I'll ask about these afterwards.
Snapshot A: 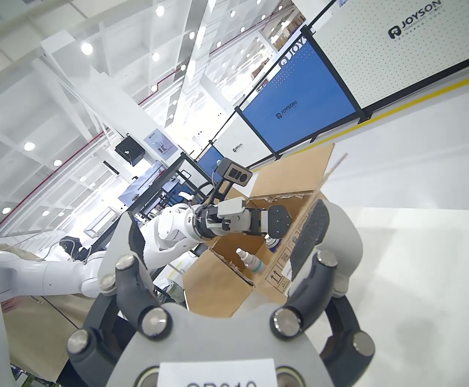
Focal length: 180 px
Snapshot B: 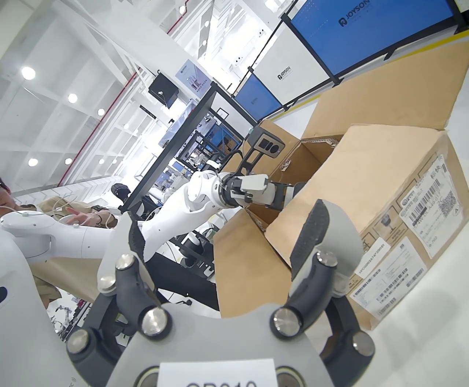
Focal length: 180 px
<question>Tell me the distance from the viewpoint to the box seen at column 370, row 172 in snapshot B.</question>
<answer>Approximately 21.2 centimeters.</answer>
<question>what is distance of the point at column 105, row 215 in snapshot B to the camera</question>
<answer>The depth is 90.2 centimeters.</answer>
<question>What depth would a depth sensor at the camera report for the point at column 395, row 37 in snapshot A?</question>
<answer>Looks like 134.6 centimeters.</answer>
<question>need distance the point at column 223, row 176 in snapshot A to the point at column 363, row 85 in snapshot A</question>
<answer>Estimated: 236.3 centimeters.</answer>
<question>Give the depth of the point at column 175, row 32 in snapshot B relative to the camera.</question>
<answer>Its depth is about 402.6 centimeters.</answer>
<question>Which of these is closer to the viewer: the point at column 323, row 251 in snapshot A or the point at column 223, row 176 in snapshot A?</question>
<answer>The point at column 323, row 251 in snapshot A, it seems.</answer>
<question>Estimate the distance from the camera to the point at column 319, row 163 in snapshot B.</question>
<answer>Maybe 49.0 centimeters.</answer>
